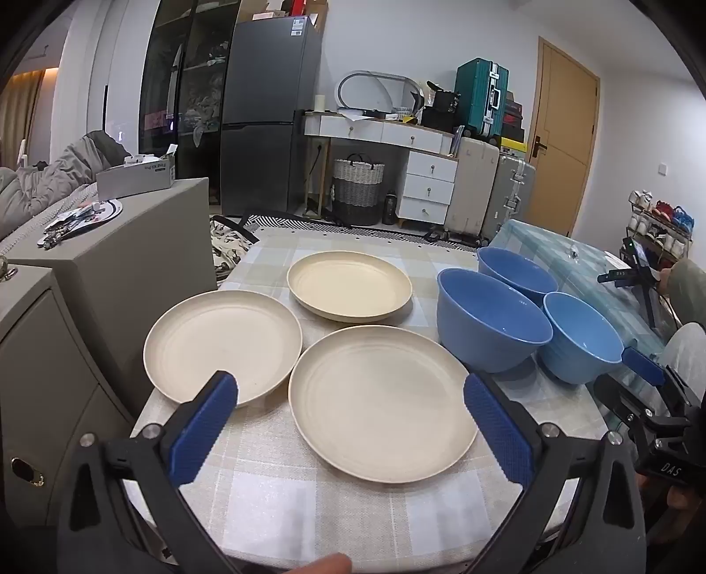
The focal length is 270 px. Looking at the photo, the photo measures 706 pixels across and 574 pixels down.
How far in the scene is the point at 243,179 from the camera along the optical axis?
5.220 feet

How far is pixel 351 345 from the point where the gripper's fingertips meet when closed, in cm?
19.4

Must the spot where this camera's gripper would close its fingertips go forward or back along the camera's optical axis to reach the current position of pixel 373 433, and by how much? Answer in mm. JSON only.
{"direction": "forward", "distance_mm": 102}

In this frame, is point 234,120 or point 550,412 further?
point 234,120

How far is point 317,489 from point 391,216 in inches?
72.48

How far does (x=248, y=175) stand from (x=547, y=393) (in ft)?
6.04

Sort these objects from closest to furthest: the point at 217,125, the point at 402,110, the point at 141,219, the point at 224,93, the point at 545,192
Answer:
1. the point at 141,219
2. the point at 224,93
3. the point at 217,125
4. the point at 402,110
5. the point at 545,192

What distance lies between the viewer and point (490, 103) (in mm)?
1322

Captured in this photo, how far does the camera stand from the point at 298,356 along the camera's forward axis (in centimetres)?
27.8

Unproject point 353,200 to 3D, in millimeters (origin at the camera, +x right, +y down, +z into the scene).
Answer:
(15, -606, 1715)

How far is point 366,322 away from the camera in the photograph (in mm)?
355

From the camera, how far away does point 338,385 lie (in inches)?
10.82

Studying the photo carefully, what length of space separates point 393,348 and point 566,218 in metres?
3.00

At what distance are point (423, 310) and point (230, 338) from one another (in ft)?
0.95

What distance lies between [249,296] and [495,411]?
0.34 metres

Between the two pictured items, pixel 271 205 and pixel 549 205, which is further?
pixel 549 205

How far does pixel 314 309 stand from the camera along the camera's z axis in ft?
1.17

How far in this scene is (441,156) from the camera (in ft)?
5.04

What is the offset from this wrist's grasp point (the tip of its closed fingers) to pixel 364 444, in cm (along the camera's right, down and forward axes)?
(1.3, 10.5, 9.0)

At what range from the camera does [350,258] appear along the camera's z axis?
0.51 m

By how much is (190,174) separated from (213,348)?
1.91 meters

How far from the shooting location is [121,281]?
0.946 ft

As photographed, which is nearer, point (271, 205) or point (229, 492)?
point (229, 492)

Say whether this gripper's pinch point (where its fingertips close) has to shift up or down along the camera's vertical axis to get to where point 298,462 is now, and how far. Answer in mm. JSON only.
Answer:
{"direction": "down", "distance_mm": 115}

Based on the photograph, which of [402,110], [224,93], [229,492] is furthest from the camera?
[402,110]

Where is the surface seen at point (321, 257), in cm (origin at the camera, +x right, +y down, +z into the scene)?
(-5.3, -6.4, 49.1)

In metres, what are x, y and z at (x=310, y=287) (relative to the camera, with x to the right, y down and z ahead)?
(-0.065, -0.009, 0.436)
